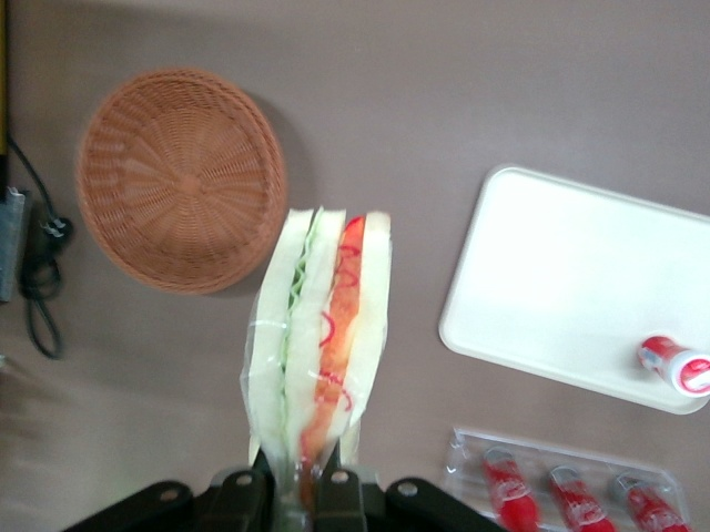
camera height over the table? Around 59.9 cm
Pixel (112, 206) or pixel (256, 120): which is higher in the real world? Pixel (256, 120)
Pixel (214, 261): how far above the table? Around 2.5 cm
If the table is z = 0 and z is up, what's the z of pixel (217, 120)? Around 1.9 cm
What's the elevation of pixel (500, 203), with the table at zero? Around 0.0 cm
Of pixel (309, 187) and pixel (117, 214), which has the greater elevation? Pixel (117, 214)
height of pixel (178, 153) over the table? Around 1.7 cm
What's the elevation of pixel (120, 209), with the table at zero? Around 2.3 cm
